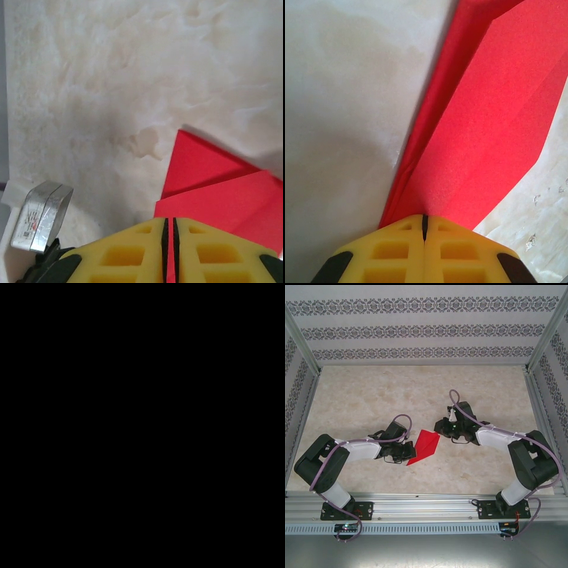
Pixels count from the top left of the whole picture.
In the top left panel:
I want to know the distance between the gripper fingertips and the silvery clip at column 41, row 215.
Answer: 11.7 centimetres
